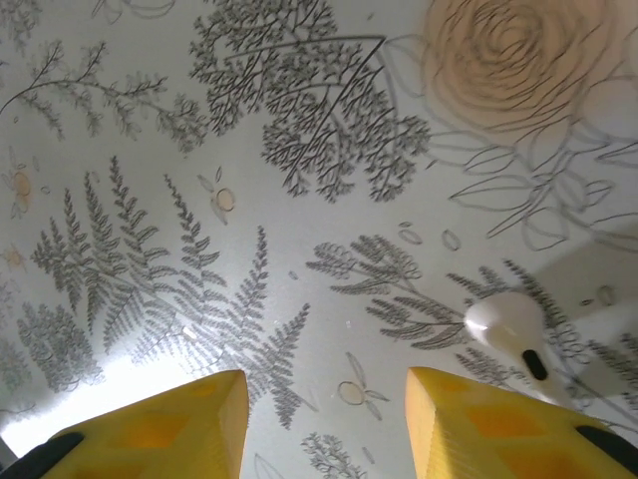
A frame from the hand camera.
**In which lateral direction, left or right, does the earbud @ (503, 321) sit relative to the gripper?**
Right.

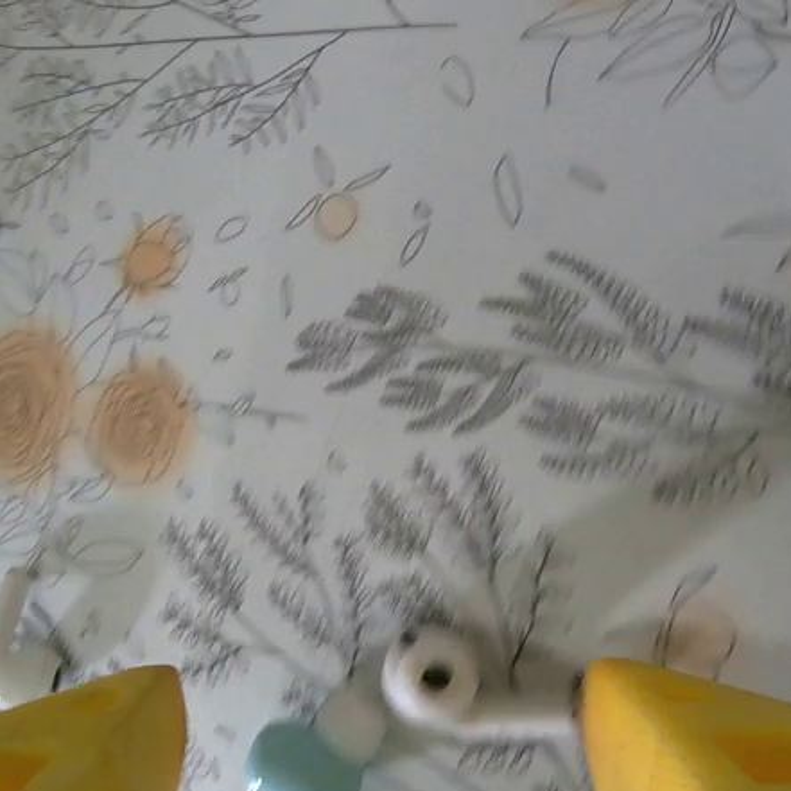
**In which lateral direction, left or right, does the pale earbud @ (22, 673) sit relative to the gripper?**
Left.

